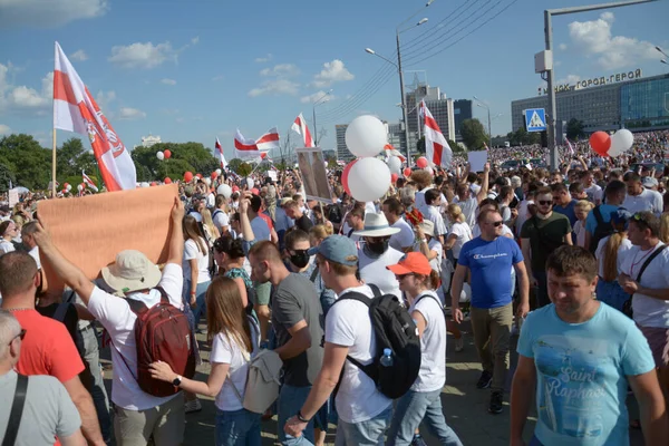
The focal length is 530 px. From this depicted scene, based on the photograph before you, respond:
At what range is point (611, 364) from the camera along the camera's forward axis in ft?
7.66

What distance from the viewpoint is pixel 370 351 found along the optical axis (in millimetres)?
2930

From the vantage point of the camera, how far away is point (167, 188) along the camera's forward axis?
3656mm

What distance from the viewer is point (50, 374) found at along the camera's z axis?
2.71 metres

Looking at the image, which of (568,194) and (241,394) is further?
(568,194)

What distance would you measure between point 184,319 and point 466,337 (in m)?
4.78

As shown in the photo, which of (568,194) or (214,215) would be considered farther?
(214,215)

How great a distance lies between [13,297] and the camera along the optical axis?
2.87 metres

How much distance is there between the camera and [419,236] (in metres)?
6.14

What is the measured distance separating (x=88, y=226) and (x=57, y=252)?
1.06 ft

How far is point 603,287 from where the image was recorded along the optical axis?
5066 millimetres

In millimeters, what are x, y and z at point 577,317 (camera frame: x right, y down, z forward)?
(1106, 430, 2404)

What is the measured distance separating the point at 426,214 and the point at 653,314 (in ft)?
12.7

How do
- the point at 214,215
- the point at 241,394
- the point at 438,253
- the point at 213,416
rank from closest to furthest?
the point at 241,394
the point at 213,416
the point at 438,253
the point at 214,215

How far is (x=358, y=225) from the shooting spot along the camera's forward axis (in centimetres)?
638

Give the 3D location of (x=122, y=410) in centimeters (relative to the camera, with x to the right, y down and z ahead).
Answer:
(-127, 113, 316)

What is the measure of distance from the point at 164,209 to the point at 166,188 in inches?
5.5

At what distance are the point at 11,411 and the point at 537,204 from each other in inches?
222

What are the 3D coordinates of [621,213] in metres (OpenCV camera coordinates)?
(2.74, -0.09, 5.04)

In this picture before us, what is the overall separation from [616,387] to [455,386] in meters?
3.38

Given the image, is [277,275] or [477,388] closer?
[277,275]

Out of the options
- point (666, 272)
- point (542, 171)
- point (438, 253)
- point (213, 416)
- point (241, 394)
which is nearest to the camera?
point (241, 394)

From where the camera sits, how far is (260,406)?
319cm
